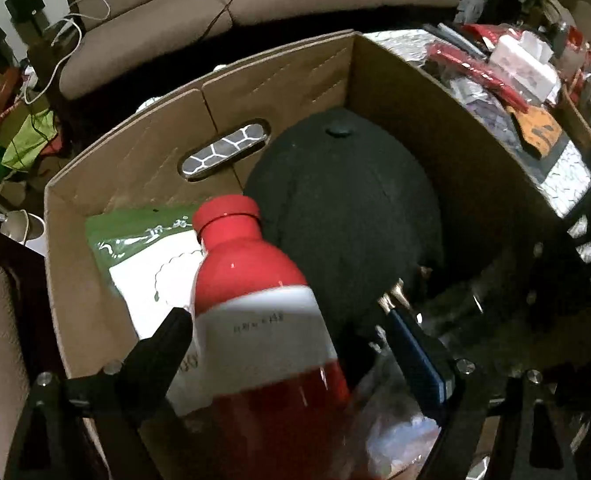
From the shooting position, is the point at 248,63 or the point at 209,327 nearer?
the point at 209,327

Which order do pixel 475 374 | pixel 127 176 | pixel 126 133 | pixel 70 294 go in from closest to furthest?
pixel 475 374
pixel 70 294
pixel 126 133
pixel 127 176

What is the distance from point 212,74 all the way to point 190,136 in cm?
4.9

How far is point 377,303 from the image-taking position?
14.8 centimetres

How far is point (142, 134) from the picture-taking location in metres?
0.15

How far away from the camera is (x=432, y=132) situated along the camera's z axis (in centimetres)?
16.6

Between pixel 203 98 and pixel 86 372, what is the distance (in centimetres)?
17.8

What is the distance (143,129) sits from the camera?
0.484ft

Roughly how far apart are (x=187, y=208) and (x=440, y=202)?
0.693 feet

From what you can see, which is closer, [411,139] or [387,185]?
[387,185]

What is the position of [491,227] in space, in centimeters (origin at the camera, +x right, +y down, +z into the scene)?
(14.0, -0.8, 15.8)

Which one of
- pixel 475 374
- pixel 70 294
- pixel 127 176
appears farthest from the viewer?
pixel 127 176

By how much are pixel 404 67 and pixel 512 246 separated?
5.71 inches

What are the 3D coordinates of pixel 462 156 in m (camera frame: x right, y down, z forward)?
(0.114, -0.056, 0.153)

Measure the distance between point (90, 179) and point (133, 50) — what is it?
74.6 cm

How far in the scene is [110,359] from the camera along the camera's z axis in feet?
0.38

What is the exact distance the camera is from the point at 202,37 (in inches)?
24.90

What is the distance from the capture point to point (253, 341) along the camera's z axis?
108 millimetres

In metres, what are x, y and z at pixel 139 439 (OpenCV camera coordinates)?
(-0.037, 0.048, 0.044)

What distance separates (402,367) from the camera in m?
0.09

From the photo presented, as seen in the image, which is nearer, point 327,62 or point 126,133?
point 126,133

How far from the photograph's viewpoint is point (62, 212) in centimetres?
13.5

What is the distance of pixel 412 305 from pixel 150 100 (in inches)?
18.42
